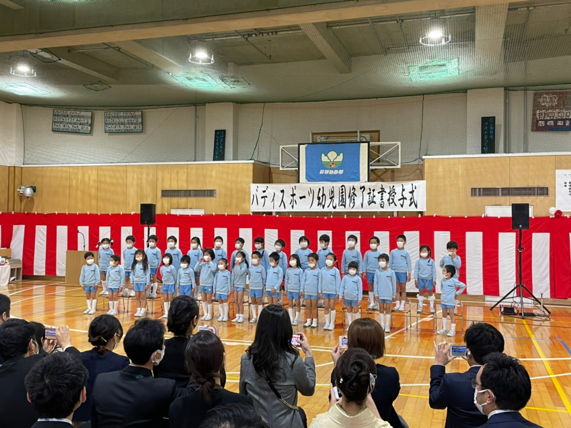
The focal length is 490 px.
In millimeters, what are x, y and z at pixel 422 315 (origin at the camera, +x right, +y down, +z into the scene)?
(2805, 2071, 9953)

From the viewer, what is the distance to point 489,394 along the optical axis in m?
2.20

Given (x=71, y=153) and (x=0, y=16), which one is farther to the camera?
(x=71, y=153)

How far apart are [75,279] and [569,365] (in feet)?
39.3

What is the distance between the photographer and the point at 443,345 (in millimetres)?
2850

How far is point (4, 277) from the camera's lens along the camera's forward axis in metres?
13.7

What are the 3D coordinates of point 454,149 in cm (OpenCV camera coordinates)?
(474, -181, 1364)

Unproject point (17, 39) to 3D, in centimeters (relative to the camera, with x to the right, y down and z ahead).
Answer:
(-443, -289, 807)

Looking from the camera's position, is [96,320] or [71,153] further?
[71,153]

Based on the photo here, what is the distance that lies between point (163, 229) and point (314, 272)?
623 centimetres

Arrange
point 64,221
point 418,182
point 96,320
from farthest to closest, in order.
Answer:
point 64,221 → point 418,182 → point 96,320

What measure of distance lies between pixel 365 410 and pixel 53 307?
9739 mm

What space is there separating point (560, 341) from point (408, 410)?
14.1 ft

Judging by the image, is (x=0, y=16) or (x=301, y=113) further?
(x=301, y=113)

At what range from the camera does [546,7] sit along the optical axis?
8.48 m

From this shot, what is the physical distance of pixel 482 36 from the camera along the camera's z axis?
30.5ft

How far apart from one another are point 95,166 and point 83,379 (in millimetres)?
13833

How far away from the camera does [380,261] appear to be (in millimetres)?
8477

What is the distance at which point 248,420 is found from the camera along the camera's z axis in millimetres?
1573

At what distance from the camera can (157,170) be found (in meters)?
14.5

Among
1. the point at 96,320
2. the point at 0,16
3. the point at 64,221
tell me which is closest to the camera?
the point at 96,320

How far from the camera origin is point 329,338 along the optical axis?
7945 mm

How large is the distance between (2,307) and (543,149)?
13.0 m
